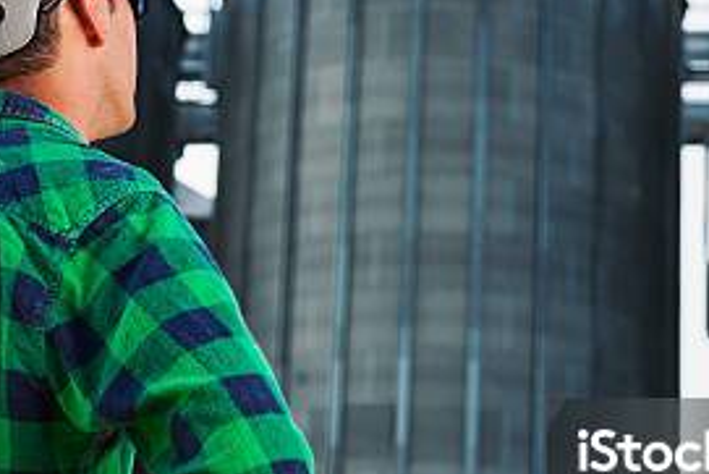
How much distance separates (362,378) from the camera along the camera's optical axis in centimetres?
2827

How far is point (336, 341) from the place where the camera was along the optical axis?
28.6 m

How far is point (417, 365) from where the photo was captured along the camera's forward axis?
2817 cm

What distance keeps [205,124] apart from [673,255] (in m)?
8.40

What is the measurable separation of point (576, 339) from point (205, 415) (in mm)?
27048

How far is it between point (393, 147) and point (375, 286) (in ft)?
7.00

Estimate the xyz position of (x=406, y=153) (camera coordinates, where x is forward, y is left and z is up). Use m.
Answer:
(29.33, -0.76, 1.21)

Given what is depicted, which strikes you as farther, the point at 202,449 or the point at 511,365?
the point at 511,365

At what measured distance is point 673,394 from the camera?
30136 mm

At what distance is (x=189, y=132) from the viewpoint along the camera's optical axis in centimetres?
3439

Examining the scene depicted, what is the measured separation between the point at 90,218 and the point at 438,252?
27.0 meters

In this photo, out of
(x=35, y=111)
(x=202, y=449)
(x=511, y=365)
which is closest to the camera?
(x=202, y=449)

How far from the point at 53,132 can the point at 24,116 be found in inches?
2.1

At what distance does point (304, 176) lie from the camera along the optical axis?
1176 inches

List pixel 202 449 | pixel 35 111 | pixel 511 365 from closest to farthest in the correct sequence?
pixel 202 449 < pixel 35 111 < pixel 511 365

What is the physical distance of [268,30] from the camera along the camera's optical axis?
103 ft

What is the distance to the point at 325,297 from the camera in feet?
95.0

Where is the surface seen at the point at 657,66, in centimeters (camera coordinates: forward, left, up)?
(3141, -470, 264)

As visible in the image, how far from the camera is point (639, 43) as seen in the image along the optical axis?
31097 mm

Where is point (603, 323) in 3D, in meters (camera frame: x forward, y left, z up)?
(28.88, -3.55, -1.23)

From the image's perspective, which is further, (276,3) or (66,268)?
(276,3)

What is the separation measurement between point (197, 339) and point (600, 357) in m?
27.2

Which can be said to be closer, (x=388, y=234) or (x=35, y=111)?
(x=35, y=111)
